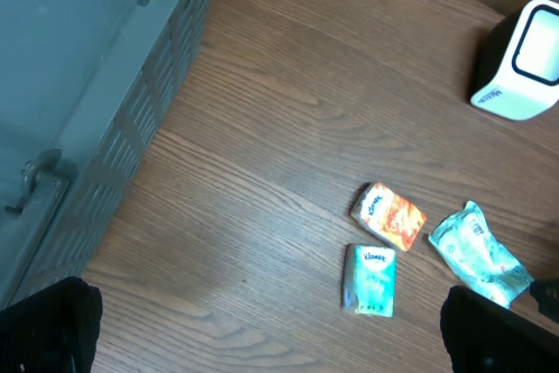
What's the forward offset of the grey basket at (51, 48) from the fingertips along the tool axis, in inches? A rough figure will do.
Approximately 13 in
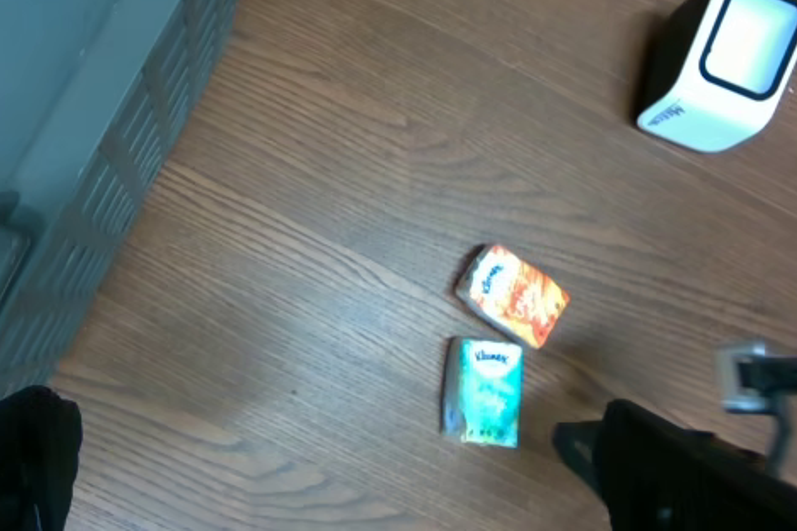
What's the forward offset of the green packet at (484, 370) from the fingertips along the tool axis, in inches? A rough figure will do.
Approximately 10 in
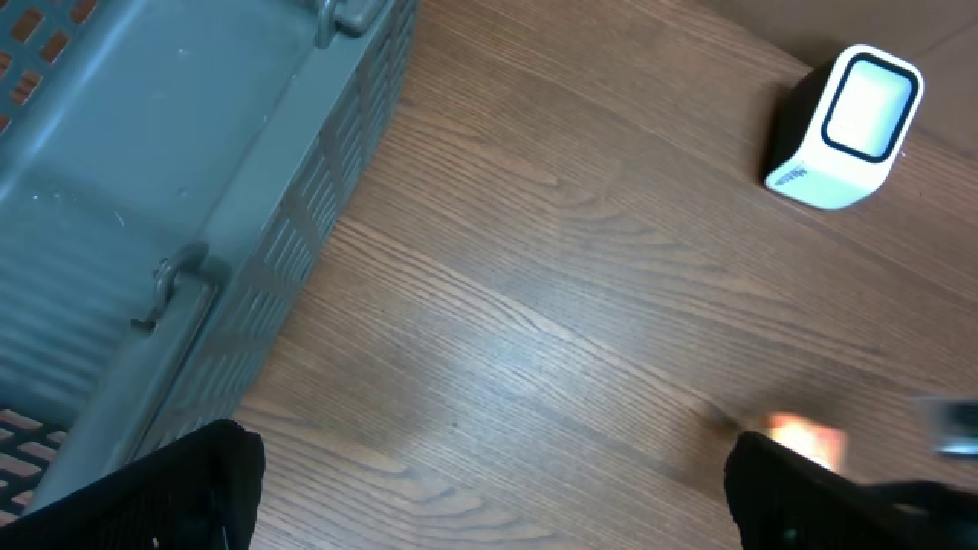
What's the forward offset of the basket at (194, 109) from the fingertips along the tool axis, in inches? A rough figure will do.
Approximately 14 in
